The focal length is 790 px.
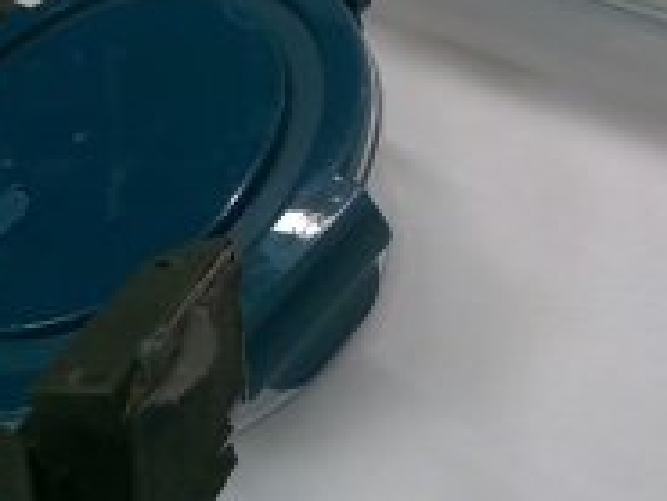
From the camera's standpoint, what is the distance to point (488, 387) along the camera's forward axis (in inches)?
8.12

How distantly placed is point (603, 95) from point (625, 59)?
1.7 centimetres

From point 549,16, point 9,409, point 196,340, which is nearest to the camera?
point 196,340

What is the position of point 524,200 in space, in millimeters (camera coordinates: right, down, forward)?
(59, -15, 235)

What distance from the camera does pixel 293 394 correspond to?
22.5 cm

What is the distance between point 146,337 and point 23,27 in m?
0.190

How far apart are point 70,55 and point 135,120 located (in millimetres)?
40

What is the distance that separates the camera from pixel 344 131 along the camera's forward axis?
17.5 centimetres

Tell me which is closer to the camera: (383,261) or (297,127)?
(297,127)

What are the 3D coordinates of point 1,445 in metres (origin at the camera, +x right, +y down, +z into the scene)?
(-0.028, 0.017, 0.070)

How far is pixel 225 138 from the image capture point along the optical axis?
186 mm

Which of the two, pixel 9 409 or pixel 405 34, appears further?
pixel 405 34

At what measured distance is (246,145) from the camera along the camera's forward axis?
182 mm

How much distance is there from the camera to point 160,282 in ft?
0.298

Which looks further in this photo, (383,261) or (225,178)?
(383,261)

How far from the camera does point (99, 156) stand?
0.647 feet

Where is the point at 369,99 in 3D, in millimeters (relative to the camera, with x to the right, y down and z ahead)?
(9, -34, 179)

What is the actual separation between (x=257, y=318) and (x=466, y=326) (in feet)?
0.266

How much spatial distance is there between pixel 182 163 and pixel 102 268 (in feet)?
0.097

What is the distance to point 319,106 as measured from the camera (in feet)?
0.599

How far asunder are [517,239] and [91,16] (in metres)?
0.138

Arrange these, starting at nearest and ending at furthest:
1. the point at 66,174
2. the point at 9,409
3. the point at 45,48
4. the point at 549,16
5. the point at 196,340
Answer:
the point at 196,340, the point at 9,409, the point at 66,174, the point at 45,48, the point at 549,16

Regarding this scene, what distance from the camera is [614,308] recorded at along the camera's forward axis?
205 millimetres
